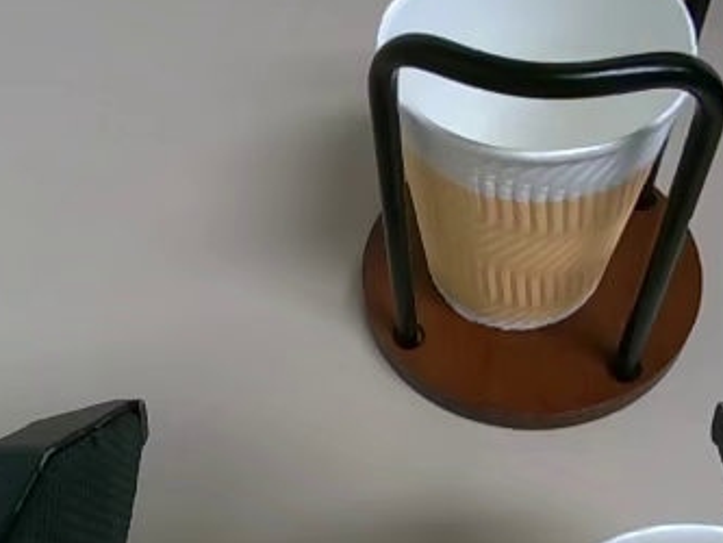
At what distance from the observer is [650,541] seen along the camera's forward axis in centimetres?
14.9

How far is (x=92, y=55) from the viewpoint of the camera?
36.1 centimetres

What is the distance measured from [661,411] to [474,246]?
82 mm

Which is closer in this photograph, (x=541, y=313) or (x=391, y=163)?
(x=391, y=163)

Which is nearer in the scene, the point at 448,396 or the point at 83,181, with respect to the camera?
the point at 448,396

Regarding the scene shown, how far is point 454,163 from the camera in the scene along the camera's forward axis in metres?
0.203

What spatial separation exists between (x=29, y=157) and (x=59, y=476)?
11.15 inches

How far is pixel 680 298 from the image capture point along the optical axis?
267 millimetres

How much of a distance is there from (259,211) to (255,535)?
0.118m

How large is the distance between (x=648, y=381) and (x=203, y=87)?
0.202m

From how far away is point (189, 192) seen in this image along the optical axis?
31.6 centimetres

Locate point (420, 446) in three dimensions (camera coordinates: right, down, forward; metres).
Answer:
(0.017, 0.053, 0.255)

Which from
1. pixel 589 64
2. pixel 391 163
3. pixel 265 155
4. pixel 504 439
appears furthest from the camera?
pixel 265 155

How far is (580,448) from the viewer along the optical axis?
0.824 ft

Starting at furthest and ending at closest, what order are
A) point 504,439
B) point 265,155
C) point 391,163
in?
1. point 265,155
2. point 504,439
3. point 391,163

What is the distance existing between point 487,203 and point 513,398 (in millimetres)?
69

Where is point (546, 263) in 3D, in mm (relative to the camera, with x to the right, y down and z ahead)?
(49, -2, 232)

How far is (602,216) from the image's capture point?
8.54 inches

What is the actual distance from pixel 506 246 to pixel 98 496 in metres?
0.156

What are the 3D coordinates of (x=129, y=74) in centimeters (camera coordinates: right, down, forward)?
(-9.4, -7.9, 35.3)

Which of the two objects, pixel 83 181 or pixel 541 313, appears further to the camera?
pixel 83 181

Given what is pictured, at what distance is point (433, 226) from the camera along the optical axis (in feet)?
0.778

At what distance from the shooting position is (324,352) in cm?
27.4
